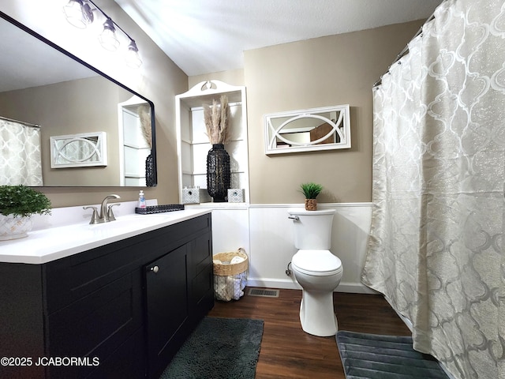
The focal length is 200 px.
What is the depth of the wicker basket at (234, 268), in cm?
173.3
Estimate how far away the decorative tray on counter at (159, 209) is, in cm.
160.8
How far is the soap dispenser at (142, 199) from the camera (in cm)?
155.6
